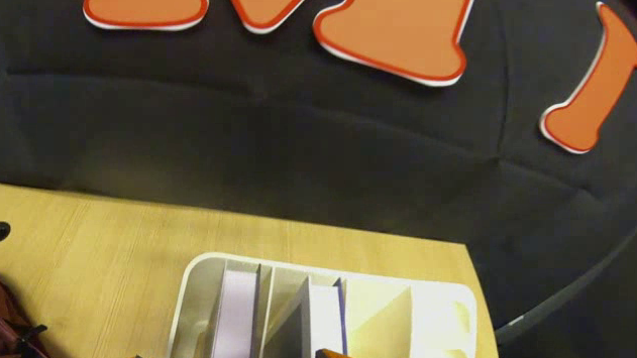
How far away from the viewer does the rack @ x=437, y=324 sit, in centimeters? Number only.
32
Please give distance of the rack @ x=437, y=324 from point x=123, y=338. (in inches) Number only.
16
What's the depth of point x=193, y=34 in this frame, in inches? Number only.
10
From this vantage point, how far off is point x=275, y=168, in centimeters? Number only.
44
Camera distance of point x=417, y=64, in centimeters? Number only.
29
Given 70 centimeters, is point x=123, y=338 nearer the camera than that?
Yes
